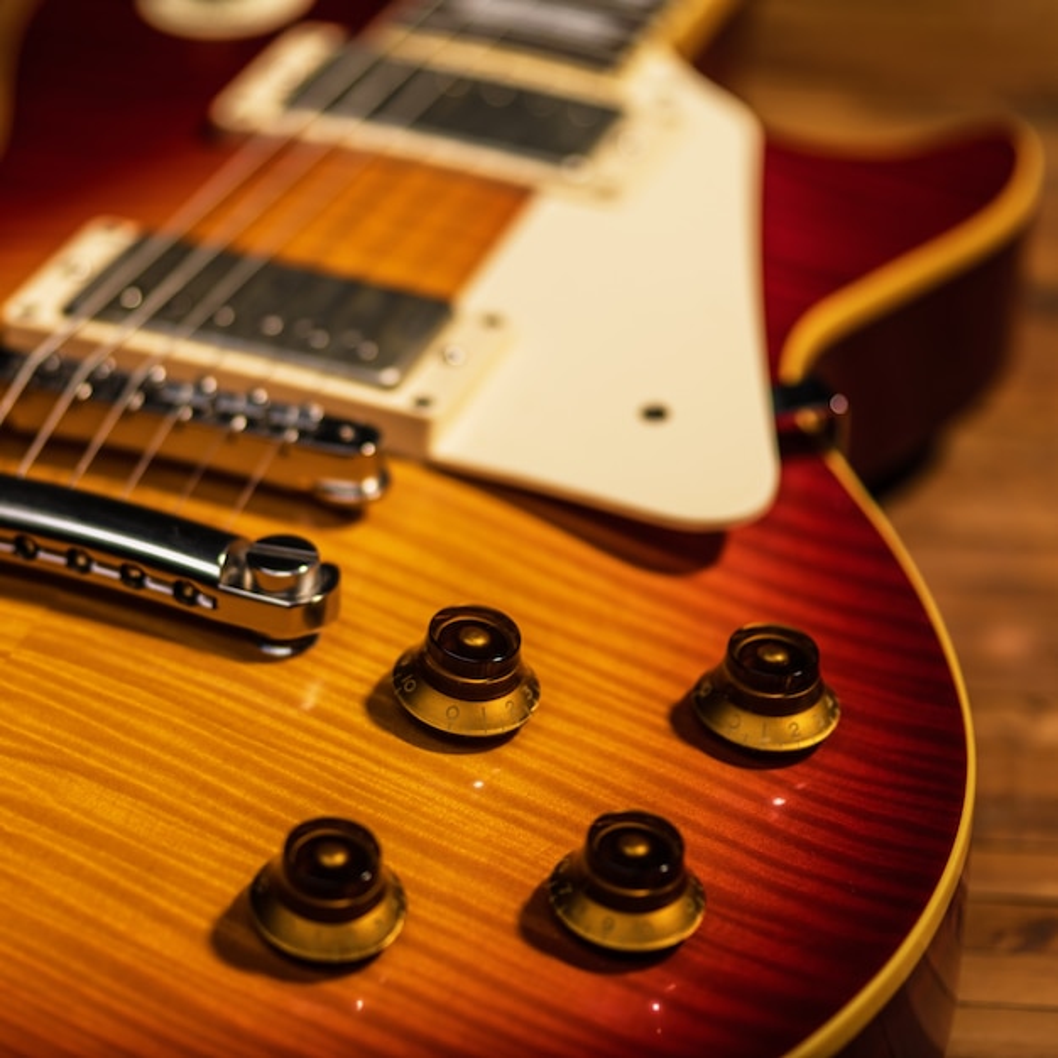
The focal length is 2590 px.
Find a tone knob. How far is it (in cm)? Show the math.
Pixel: (328, 894)
Edges: (252, 884), (404, 905)
Span in pixels = √((404 - 252)² + (905 - 884)²) = 153 px
True span ≈ 2.6 cm
Depth = focal length · true span / span in pixels = 2590 · 2.6 / 153 = 44.0 cm
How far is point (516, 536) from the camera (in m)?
0.518
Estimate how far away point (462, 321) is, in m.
0.556
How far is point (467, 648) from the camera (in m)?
0.469
